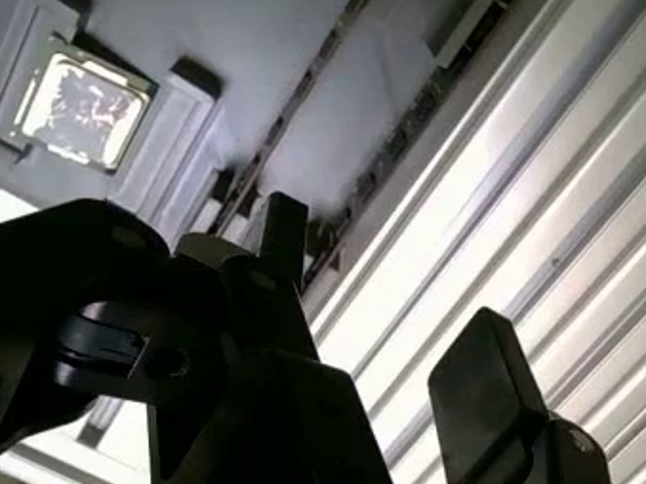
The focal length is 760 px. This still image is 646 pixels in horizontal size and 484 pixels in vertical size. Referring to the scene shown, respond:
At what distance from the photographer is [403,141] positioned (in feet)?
0.854

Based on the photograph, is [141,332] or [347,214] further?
[347,214]

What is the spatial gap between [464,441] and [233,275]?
0.052 metres

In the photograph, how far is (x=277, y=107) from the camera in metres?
0.258

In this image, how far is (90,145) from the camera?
0.853 ft

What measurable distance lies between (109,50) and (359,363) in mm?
149

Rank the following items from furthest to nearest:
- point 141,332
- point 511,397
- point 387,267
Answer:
1. point 387,267
2. point 511,397
3. point 141,332

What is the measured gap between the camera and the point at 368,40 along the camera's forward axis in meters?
0.248

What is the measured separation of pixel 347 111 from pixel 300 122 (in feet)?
0.054

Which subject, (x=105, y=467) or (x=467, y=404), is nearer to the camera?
(x=467, y=404)

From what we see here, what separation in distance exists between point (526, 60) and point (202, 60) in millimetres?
107

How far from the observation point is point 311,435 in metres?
0.081

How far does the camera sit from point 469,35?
0.229 metres

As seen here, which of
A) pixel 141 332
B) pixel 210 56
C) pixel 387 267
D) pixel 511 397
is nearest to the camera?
pixel 141 332

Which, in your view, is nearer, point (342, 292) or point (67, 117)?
point (67, 117)

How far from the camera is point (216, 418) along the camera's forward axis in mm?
95

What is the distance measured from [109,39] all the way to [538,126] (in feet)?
0.479

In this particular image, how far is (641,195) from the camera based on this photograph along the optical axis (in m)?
0.272

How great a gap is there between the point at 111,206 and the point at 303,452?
2.11 inches

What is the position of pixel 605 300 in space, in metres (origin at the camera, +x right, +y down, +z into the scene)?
(0.110, 0.023, 0.290)

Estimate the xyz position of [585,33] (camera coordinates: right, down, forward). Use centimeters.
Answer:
(8.6, -6.8, 25.1)

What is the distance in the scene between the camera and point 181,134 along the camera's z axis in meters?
0.257

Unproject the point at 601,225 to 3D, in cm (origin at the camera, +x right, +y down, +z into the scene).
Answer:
(10.3, -0.6, 27.8)
